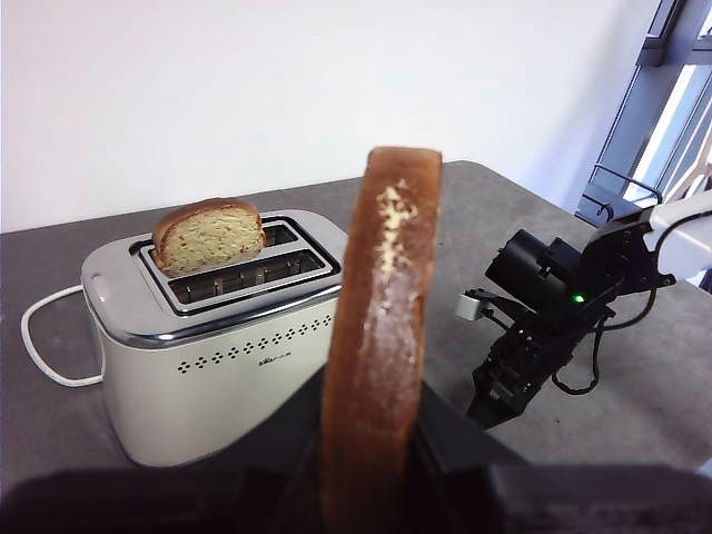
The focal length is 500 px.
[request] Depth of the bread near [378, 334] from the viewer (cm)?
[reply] 8.6 centimetres
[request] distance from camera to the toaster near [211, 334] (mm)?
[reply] 401 millimetres
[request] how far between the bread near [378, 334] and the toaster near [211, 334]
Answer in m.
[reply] 0.341 metres
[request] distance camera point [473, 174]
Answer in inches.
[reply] 47.3 inches
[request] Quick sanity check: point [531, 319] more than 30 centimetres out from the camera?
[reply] Yes
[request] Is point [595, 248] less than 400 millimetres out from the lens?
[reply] No
